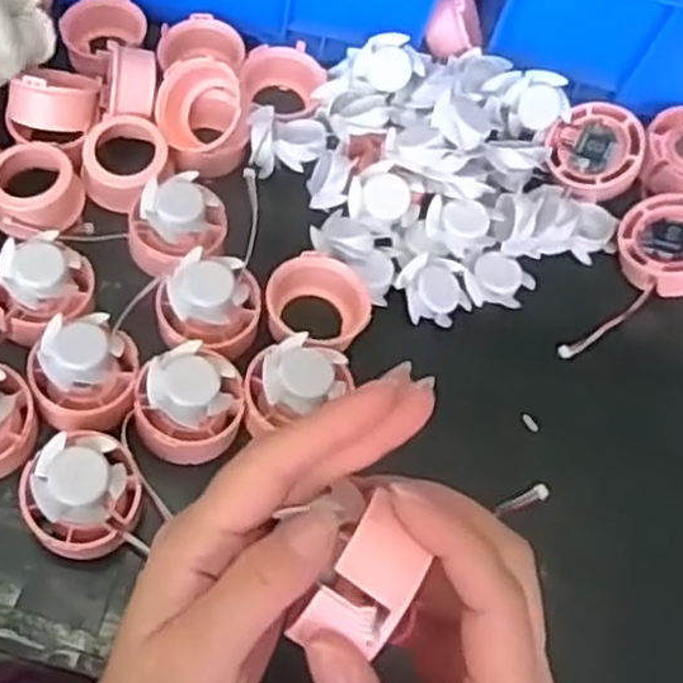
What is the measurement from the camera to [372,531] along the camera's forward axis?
26.1 cm

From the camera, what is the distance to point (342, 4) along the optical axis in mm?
529

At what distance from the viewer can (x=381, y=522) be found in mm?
264

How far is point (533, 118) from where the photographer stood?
0.535 m

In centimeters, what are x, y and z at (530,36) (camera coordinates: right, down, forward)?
(11.0, -18.8, 54.3)

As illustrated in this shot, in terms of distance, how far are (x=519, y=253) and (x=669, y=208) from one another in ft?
0.291

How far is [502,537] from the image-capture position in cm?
28.5

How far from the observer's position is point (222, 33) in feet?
1.717

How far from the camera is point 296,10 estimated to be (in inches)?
21.00

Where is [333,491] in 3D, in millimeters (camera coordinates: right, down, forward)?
(-5, 48, 285)

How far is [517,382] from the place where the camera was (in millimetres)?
481

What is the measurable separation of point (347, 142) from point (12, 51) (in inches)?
7.73

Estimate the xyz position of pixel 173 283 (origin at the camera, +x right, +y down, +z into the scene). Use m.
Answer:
(-0.087, -0.030, 0.429)

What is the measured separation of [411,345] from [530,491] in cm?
9.5

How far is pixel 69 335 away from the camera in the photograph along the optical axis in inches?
15.83

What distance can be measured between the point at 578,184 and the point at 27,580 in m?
0.378

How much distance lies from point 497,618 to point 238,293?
0.221 meters
